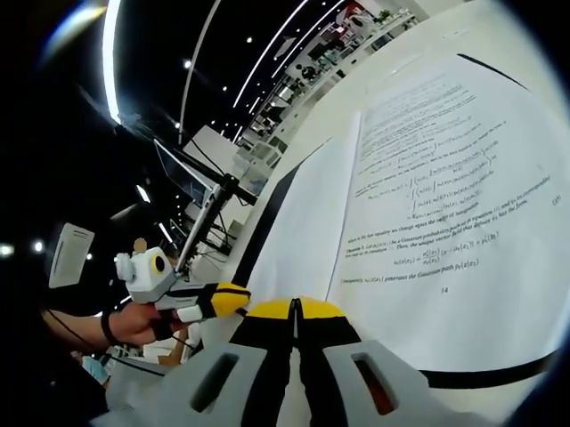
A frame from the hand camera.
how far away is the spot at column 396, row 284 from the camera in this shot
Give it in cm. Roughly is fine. The camera is 8cm from the spot at column 396, row 284.
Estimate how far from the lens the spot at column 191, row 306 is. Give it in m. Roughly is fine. Around 0.19m.
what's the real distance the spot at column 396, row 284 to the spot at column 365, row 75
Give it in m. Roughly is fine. Straight line: 0.60m.
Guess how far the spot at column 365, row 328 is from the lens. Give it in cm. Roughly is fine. Estimated at 8cm.
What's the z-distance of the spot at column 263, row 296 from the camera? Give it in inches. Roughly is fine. It's roughly 8in from the lens.
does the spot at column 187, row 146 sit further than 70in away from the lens Yes.
